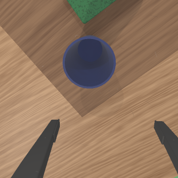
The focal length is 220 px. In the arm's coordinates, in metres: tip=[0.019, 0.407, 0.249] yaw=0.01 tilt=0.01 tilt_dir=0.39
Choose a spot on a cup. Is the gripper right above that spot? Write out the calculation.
Cup: at (89, 62)
Spot straight below the gripper: (99, 59)
Offset right in the image: about -0.018 m
Offset up in the image: about -0.006 m
Image right, in the arm's axes = (cos(yaw), sin(yaw)) = (cos(0.01), sin(0.01)) = (1.000, 0.010)
Image up, in the arm's axes = (-sin(yaw), cos(yaw)) = (-0.010, 1.000)
Move = offset right * image right + offset up * image up = -0.018 * (1.000, 0.010) + (-0.006) * (-0.010, 1.000) = (-0.018, -0.006) m
New position = tip + move = (0.019, 0.407) + (-0.018, -0.006) = (0.001, 0.401) m
Distance to move = sqrt((-0.018)^2 + (-0.006)^2) = 0.019 m
Lined up (within 0.02 m)? 0.019 < 0.02, so yes
